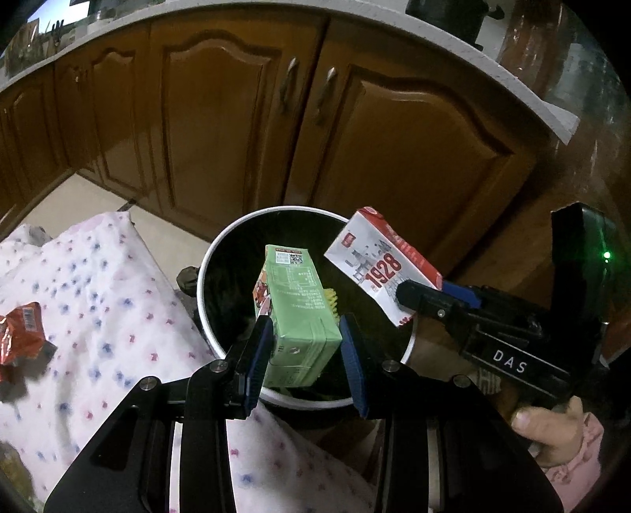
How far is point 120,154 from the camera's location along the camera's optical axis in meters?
0.641

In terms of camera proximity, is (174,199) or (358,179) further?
(174,199)

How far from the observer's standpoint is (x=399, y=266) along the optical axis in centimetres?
16.7

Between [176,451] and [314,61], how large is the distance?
1.723 feet

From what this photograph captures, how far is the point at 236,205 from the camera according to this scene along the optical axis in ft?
2.049

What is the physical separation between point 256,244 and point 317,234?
7.3 cm

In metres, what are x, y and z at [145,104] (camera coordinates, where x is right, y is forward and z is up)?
(-0.442, 0.465, 0.433)

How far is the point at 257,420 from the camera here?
0.151m

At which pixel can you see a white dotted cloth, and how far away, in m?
(98, 315), 0.156 m

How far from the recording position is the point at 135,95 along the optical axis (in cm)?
44.7

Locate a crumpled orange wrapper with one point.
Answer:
(21,336)

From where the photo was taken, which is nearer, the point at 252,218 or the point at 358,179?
the point at 252,218

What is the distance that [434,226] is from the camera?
1.521ft

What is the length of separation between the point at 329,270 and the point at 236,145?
37.6 cm

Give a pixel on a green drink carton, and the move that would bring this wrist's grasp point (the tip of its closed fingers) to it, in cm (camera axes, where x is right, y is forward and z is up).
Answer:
(296, 311), offset (-0.4, -0.8, 0.9)

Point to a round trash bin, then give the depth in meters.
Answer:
(205, 276), 0.184 meters

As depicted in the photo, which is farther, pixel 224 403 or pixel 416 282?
pixel 416 282

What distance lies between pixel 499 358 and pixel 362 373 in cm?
7.5

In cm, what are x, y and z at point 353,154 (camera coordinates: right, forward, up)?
(9.4, 42.6, 20.1)

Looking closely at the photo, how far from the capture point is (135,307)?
0.172 metres

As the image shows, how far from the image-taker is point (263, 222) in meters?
0.246
